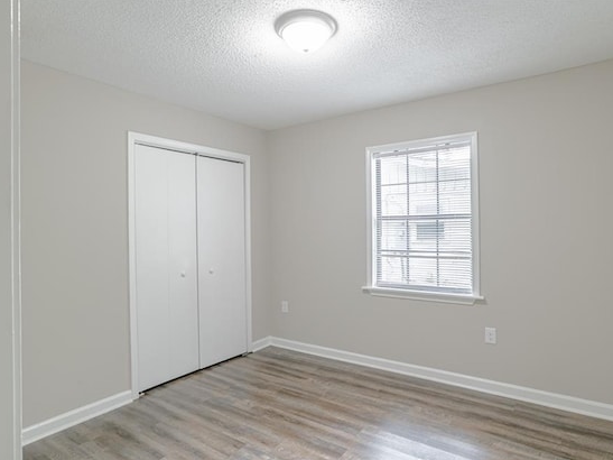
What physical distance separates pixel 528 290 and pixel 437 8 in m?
2.17

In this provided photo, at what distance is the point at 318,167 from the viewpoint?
4172 mm

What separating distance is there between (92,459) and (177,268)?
162cm

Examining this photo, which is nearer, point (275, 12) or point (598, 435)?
point (275, 12)

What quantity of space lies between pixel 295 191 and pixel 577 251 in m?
2.66

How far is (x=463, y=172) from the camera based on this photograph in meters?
3.35

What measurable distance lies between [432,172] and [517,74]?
38.2 inches

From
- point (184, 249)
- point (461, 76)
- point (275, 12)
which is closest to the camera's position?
point (275, 12)

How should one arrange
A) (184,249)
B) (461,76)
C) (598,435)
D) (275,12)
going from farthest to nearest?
1. (184,249)
2. (461,76)
3. (598,435)
4. (275,12)

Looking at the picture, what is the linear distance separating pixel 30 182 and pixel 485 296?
351 centimetres

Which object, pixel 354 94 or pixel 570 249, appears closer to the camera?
pixel 570 249

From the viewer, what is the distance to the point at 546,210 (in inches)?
117

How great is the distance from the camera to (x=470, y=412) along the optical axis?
284 centimetres

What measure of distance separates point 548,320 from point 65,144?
12.5 ft

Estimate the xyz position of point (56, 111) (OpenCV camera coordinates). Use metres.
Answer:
(-1.77, -0.84, 2.72)

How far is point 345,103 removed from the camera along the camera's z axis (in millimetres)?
3625

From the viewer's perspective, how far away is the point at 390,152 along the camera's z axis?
3.72 m

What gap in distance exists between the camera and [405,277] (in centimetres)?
366

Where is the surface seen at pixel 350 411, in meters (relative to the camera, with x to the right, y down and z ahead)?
(0.32, 1.35, 2.86)

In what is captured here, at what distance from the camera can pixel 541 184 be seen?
2983 mm

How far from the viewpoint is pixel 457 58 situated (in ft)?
8.82

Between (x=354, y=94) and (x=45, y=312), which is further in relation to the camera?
(x=354, y=94)

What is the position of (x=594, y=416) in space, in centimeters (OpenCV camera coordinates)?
(204, 132, 275)
